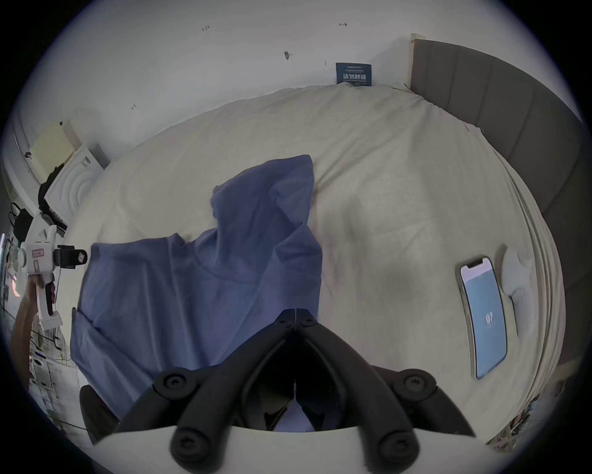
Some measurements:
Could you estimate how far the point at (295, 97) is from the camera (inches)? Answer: That's 18.4 inches.
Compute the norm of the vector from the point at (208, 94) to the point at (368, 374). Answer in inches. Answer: 44.4 inches or so.
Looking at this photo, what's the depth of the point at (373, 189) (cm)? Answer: 20.5 centimeters.
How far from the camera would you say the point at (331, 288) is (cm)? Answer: Estimated at 16.0 centimeters.
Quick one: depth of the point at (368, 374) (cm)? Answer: Roughly 4.7 centimeters.
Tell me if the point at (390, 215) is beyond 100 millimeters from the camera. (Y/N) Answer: Y
